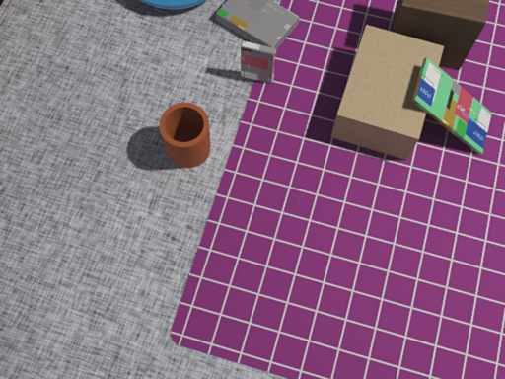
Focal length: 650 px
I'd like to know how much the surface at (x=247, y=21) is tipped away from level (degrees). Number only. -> 0
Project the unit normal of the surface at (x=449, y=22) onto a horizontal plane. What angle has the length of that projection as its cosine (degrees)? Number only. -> 0
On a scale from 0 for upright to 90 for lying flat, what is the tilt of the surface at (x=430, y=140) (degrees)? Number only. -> 90
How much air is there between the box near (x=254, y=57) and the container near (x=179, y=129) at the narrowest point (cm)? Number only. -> 6.7
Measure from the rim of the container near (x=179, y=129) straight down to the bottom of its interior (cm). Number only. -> 4.6
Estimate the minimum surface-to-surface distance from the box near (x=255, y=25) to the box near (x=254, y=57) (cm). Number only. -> 2.5
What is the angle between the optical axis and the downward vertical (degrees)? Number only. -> 21
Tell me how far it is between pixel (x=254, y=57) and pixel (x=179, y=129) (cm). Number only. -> 9.4
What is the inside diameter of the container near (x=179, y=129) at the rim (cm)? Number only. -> 3.3
